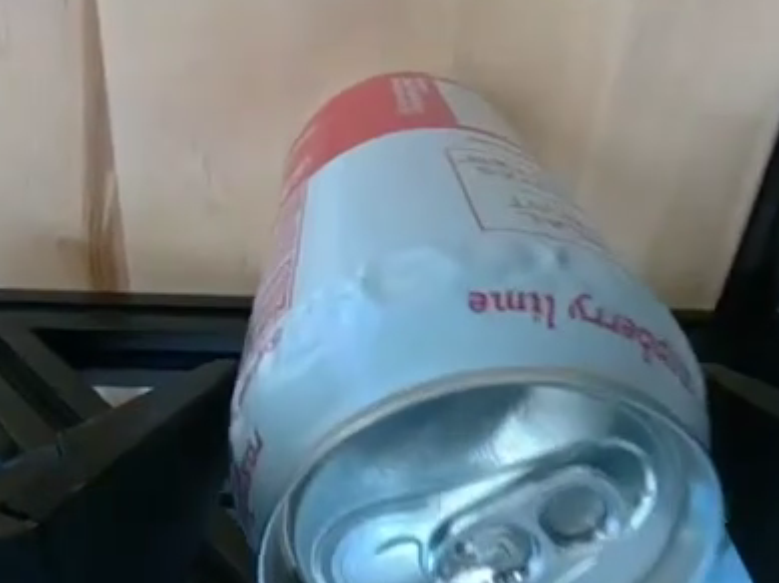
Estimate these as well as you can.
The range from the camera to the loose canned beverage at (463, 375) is 0.068 m.
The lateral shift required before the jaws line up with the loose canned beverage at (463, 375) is 0.004 m to the left.
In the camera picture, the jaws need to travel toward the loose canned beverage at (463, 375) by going up.
